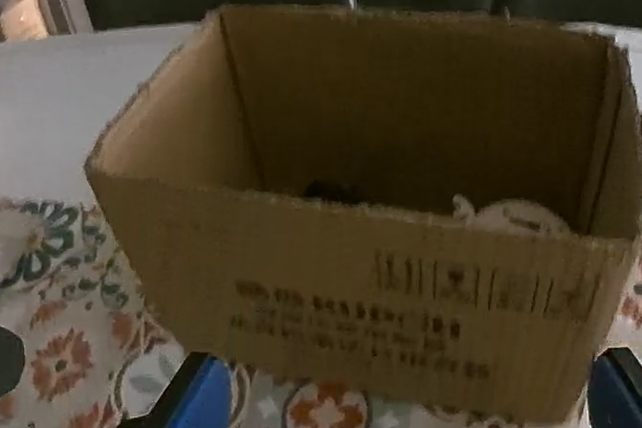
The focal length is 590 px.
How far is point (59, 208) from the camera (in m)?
0.433
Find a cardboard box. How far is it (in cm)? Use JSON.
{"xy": [389, 298], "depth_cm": 23.3}
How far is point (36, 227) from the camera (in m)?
0.387
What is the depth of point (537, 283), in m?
0.206
